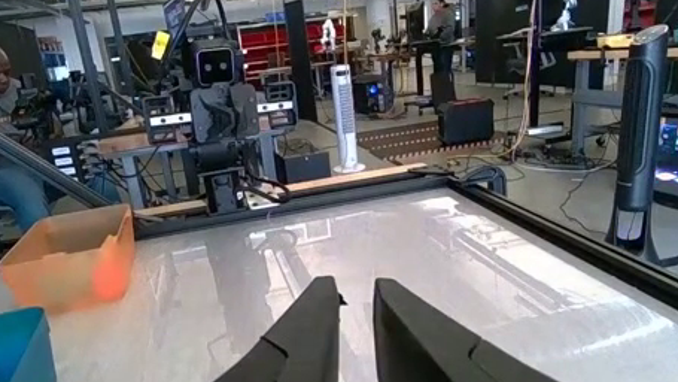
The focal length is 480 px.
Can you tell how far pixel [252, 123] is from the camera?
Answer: 58 centimetres
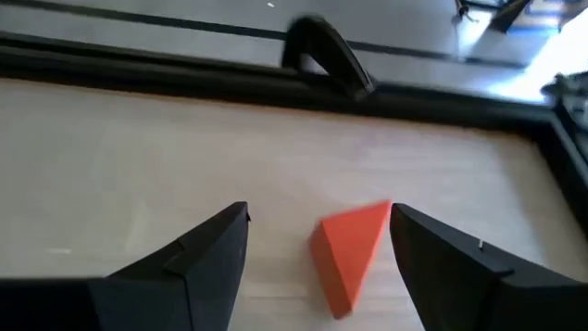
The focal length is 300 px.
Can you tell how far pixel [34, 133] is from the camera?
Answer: 17 centimetres
